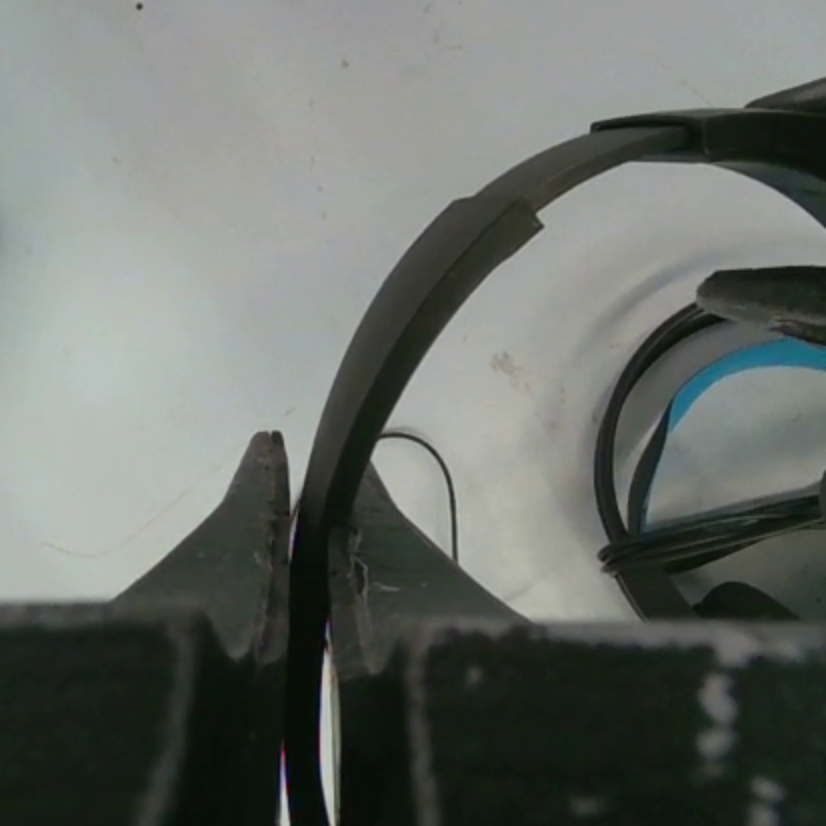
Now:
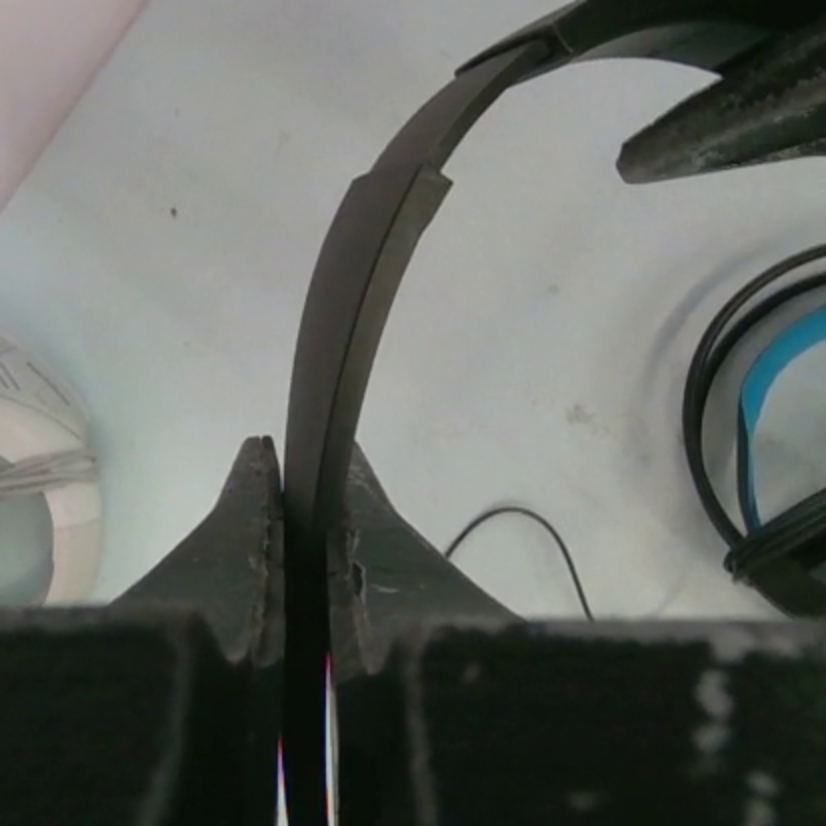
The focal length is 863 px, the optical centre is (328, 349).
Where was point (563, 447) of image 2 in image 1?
[479, 391]
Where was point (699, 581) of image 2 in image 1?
[569, 558]
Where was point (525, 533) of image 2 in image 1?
[420, 466]
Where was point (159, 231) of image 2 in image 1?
[116, 22]
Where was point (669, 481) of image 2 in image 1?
[569, 454]
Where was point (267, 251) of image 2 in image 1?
[232, 87]
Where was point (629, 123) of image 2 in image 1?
[654, 80]
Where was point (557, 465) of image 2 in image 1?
[467, 406]
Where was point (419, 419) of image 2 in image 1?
[344, 318]
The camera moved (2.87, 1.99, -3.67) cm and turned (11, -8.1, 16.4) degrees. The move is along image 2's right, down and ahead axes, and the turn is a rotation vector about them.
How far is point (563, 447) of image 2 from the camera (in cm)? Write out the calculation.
In image 1: (479, 391)
Lens distortion: small
Without the rotation = (479, 391) rotated by (-11, 8.1, -16.4) degrees = (643, 497)
Parallax in x = 643 - 563 = 80 px
Pixels from centre = 643 - 328 = 315 px
Depth = (focal length · move right - pixels from centre · move ahead) / parallax = (863 · 2.87 - 315 · (-3.67)) / 80 = (2476.81 - (-1156.05)) / 80 = 3632.86 / 80 = 45.4 cm
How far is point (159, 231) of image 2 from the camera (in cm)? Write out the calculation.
In image 1: (116, 22)
Lens distortion: small
Without the rotation = (116, 22) rotated by (-11, 8.1, -16.4) degrees = (193, 255)
Parallax in x = 193 - 159 = 34 px
Pixels from centre = 193 - 328 = -135 px
Depth = (focal length · move right - pixels from centre · move ahead) / parallax = (863 · 2.87 - (-135) · (-3.67)) / 34 = (2476.81 - 495.45) / 34 = 1981.36 / 34 = 58.3 cm
